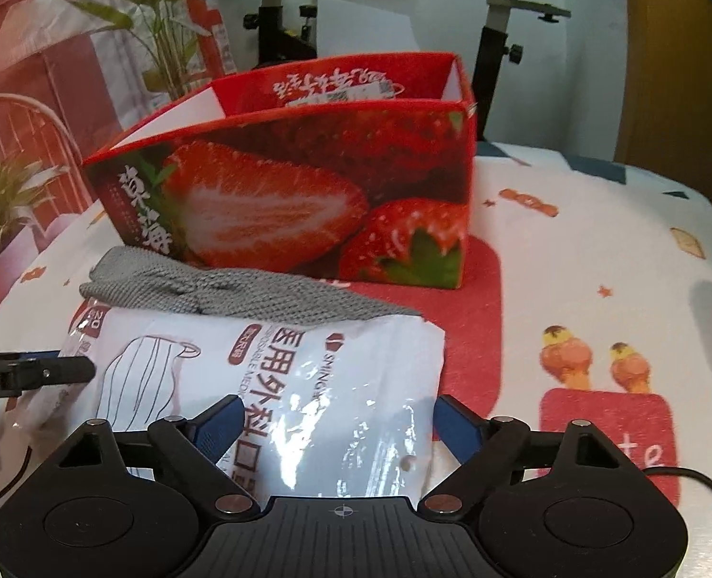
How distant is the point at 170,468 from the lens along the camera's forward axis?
0.207 feet

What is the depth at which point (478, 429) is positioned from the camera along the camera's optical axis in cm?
9.8

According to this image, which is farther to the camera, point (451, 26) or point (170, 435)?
point (451, 26)

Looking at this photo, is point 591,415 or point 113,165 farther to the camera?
point 113,165

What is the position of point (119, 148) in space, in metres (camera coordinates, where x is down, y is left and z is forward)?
(-0.111, 0.176, 0.212)

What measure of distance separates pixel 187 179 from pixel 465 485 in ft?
0.796

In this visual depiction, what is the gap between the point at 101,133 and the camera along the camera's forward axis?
48.6 centimetres

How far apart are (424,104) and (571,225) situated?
0.677ft

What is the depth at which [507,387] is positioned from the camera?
7.19 inches

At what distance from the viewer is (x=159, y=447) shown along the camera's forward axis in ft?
0.227

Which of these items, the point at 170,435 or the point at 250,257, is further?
the point at 250,257

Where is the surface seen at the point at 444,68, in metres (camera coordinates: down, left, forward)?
(-0.233, -0.095, 0.316)

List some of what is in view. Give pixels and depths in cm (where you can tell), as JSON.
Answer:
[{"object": "potted plant", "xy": [164, 31]}, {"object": "pack", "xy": [259, 365]}, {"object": "cloth", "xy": [212, 292]}, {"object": "open red strawberry box", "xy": [284, 197], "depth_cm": 21.7}]

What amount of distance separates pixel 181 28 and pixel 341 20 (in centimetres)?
42.0

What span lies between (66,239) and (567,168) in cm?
71.7

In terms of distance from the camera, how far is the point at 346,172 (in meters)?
0.195

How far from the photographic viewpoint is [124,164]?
0.222m

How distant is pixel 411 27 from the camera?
2.862 feet
